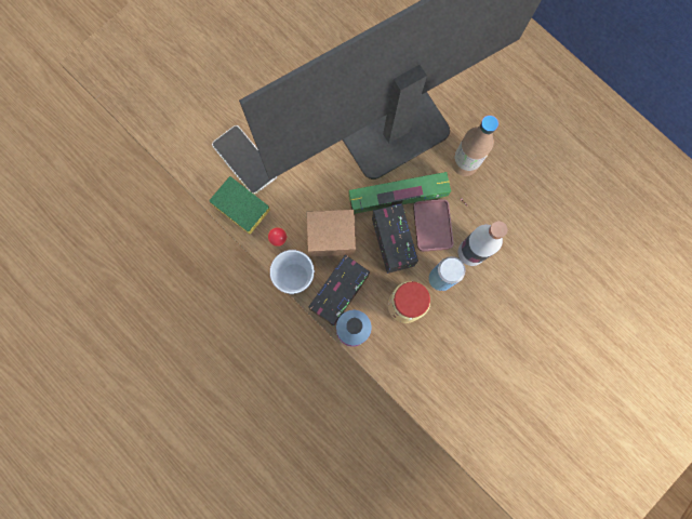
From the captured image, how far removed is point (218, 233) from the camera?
2.26 meters

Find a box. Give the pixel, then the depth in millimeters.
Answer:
(338, 290), 1246 millimeters

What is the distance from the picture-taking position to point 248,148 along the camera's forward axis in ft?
4.47

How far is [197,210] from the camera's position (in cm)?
227.2

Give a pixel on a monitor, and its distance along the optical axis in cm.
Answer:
(380, 85), 110.1 cm

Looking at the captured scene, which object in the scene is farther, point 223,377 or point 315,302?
point 223,377

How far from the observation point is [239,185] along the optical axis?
4.350ft

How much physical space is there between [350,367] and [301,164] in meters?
1.01

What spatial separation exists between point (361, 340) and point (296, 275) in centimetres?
23.3

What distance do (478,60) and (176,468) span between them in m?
1.65

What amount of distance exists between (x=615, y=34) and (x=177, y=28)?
948mm

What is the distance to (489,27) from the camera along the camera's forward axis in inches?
44.70

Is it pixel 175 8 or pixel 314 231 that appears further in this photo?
pixel 175 8

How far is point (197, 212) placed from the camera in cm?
227.1

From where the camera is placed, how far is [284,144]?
3.623ft

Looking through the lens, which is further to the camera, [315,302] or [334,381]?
[334,381]

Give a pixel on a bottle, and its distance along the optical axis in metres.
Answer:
(482, 243), 1.172 metres

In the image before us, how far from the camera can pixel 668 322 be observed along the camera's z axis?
4.320ft

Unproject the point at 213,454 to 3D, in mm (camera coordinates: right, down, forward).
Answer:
(-455, 670, 2131)

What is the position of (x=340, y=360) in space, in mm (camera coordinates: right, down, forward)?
(-21, 356, 2188)

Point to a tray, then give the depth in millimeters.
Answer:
[433,225], 1343 millimeters
